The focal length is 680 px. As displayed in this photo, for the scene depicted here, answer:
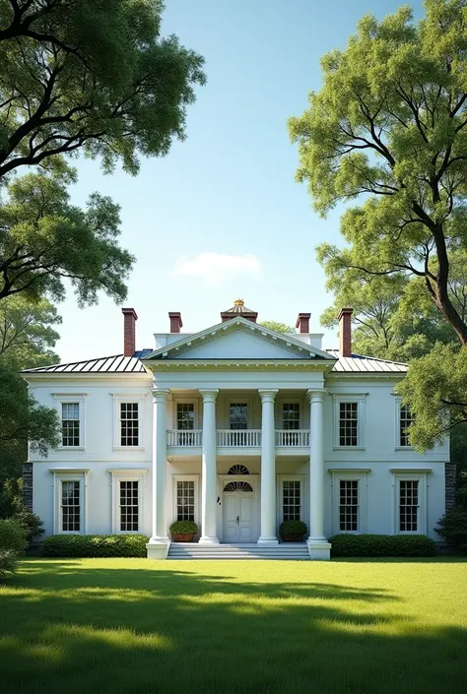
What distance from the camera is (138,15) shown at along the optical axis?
15.1 metres

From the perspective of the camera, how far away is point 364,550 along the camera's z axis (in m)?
27.5

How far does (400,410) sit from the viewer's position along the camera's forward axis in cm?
3016

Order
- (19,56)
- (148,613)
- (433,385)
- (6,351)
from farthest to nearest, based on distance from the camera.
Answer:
(6,351) → (433,385) → (19,56) → (148,613)

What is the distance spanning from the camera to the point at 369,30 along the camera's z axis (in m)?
21.0

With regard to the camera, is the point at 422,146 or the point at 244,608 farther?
the point at 422,146

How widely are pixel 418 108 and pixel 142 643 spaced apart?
17837 millimetres

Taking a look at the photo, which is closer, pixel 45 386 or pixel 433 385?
pixel 433 385

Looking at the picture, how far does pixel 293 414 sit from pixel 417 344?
1173 centimetres

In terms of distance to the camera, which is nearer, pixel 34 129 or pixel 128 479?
pixel 34 129

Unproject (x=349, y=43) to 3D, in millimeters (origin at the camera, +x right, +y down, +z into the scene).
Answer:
(3694, -9683, 21703)

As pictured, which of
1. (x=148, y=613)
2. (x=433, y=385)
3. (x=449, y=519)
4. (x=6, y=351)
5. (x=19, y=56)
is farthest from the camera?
(x=6, y=351)

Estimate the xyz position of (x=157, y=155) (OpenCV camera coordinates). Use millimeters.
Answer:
(-1831, -4608, 16312)

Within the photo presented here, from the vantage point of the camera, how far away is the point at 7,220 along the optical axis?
16375 millimetres

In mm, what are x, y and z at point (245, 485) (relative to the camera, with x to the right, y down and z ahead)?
(554, 6252, 30609)

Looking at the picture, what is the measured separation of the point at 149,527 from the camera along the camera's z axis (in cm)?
2927

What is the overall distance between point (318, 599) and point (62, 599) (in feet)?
15.9

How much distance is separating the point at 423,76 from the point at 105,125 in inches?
397

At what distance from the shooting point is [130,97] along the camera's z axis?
15297 millimetres

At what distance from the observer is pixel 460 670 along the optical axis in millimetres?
7668

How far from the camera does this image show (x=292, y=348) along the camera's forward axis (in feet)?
92.0

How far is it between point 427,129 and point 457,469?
20.7m

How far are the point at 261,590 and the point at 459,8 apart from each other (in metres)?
17.1
